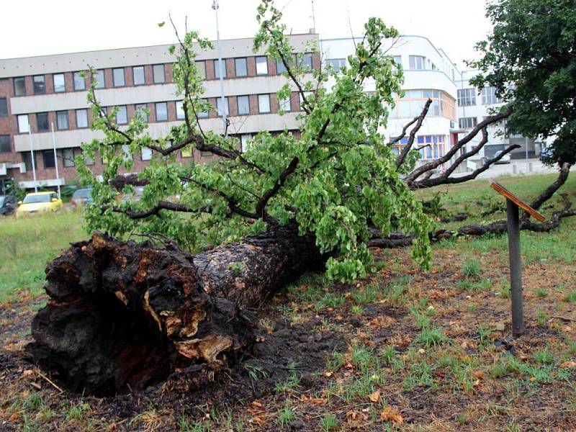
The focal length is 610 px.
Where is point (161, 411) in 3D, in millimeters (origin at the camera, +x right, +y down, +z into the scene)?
(-785, 1214, 3768)

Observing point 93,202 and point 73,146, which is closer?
point 93,202

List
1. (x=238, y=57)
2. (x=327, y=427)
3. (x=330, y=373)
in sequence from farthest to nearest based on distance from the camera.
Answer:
(x=238, y=57)
(x=330, y=373)
(x=327, y=427)

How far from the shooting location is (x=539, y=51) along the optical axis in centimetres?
1208

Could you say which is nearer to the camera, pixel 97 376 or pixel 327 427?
pixel 327 427

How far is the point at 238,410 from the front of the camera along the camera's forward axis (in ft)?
12.6

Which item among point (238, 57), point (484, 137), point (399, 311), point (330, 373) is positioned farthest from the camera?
point (238, 57)

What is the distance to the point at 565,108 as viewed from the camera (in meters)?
12.1

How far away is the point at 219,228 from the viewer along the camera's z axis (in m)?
7.55

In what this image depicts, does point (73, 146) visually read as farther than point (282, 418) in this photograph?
Yes

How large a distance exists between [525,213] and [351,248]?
555cm

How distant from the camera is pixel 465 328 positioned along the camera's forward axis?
4973mm

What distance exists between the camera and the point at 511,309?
5.11 m

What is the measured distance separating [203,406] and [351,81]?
10.8 ft

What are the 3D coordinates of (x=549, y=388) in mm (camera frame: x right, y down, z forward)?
(1661, 1095, 3850)

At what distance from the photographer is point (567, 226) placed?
32.2 ft

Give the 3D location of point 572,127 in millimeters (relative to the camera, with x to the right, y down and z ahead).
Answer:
(5356, -1677, 11438)

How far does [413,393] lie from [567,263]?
3.94 m

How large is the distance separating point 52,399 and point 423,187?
19.7 ft

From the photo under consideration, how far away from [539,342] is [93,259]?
3336mm

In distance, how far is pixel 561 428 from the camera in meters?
3.38

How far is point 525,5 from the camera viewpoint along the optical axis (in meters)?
12.2

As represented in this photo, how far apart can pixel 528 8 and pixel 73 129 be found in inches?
1691
